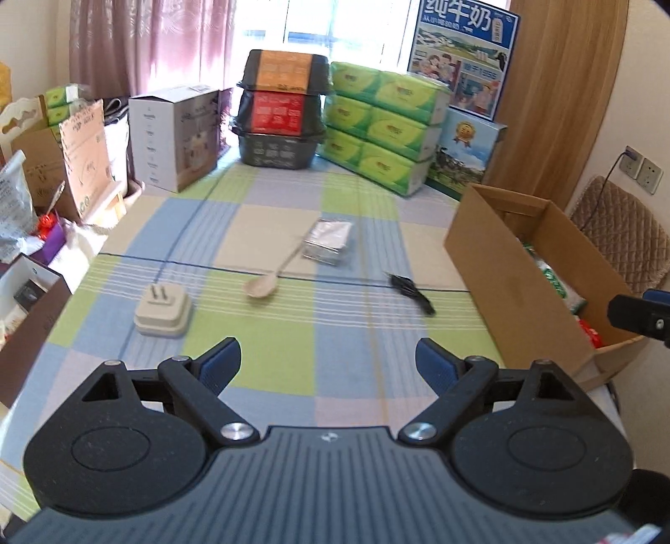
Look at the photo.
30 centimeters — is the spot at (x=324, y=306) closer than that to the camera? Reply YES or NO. NO
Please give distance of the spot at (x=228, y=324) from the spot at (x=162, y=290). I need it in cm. ~9 centimeters
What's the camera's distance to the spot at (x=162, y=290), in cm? ~31 centimeters
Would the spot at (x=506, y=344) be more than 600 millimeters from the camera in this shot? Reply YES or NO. NO
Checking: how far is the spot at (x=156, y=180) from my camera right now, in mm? ~526 millimeters
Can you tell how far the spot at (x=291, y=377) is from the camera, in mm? ~307 millimeters
